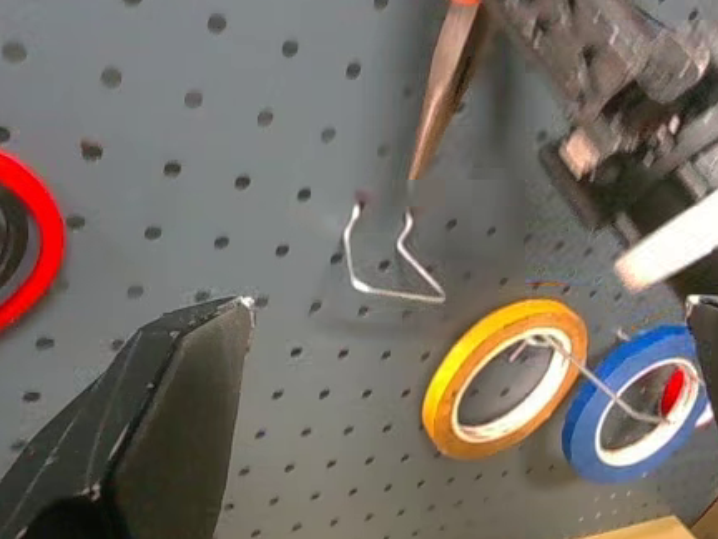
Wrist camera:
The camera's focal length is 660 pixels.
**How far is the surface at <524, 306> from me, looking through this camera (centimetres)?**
33.8 centimetres

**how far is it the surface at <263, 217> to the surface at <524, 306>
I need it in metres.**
0.155 metres

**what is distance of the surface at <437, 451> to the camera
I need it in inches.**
15.1 inches

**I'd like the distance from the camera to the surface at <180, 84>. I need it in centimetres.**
21.0 centimetres

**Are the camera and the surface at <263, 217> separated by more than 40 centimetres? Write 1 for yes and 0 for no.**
0

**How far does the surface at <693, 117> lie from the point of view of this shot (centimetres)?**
14.4 centimetres

